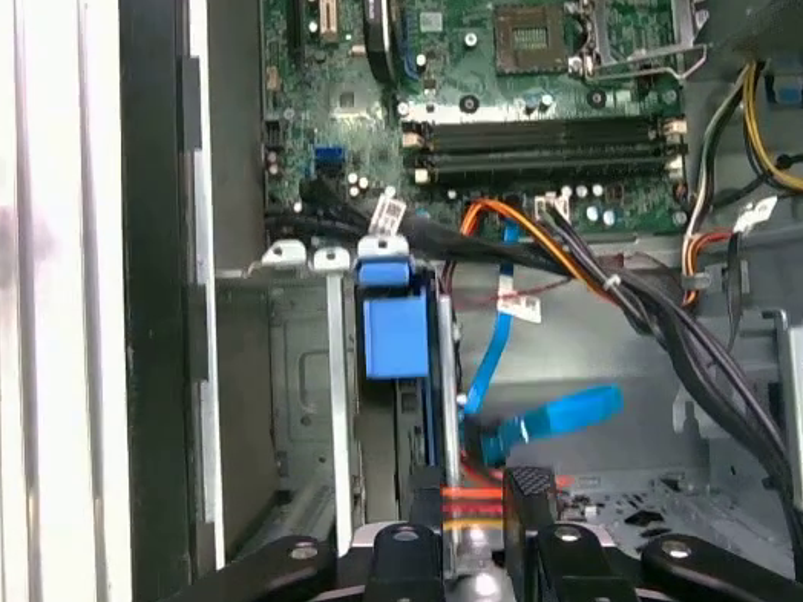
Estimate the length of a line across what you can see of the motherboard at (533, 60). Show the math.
Real span ≈ 25.0 cm
Edge pixels: (264, 60), (701, 60)
Span in the image = 701 - 264 = 437 px
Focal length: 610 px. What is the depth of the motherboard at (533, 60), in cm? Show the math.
Distance = focal length · real span / span in the image = 610 · 25.0 / 437 = 34.9 cm
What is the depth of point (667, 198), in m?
0.353
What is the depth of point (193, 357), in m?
0.195
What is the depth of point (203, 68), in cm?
20.2
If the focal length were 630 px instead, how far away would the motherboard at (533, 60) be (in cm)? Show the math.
Distance = focal length · real span / span in the image = 630 · 25.0 / 437 = 36.0 cm
